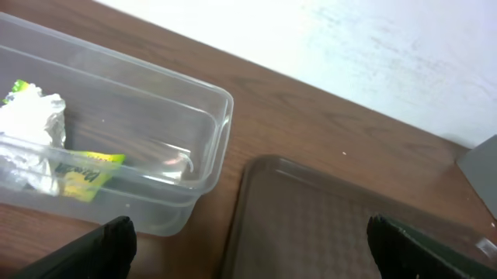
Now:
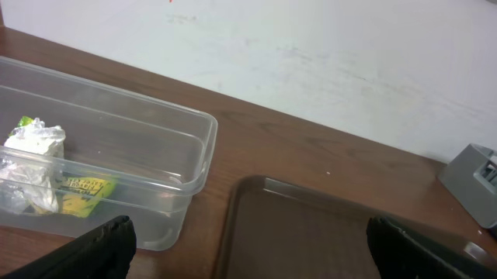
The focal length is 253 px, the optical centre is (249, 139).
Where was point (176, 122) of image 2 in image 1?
[187, 96]
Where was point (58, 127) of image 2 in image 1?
[57, 95]
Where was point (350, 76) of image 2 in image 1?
[381, 46]
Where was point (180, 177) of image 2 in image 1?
[190, 153]
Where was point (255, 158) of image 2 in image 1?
[269, 133]
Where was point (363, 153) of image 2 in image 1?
[382, 132]
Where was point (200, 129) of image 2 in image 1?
[214, 105]
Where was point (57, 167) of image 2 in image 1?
[53, 157]
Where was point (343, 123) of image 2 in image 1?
[364, 97]
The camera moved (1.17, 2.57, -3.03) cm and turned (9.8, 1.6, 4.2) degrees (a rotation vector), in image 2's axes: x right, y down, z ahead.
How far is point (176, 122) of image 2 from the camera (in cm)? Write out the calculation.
In image 1: (187, 96)
Lens distortion: small
With the camera's turn undone = (187, 96) rotated by (-9.8, -1.6, -4.2) degrees = (179, 144)
Shift in y = 144 − 122 = 22 px
Pixels from centre = 144 − 139 = 5 px
Depth = (focal length × move down − pixels from centre × move ahead) ÷ shift = (253 × 2.57 − 5 × (-3.03)) ÷ 22 = (650.21 − (-15.15)) ÷ 22 = 665.36 ÷ 22 = 30.2 cm
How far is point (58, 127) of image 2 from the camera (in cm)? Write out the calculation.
In image 1: (57, 95)
Lens distortion: small
With the camera's turn undone = (57, 95) rotated by (-9.8, -1.6, -4.2) degrees = (47, 153)
Shift in y = 153 − 127 = 26 px
Pixels from centre = 153 − 139 = 14 px
Depth = (focal length × move down − pixels from centre × move ahead) ÷ shift = (253 × 2.57 − 14 × (-3.03)) ÷ 26 = (650.21 − (-42.42)) ÷ 26 = 692.63 ÷ 26 = 26.6 cm
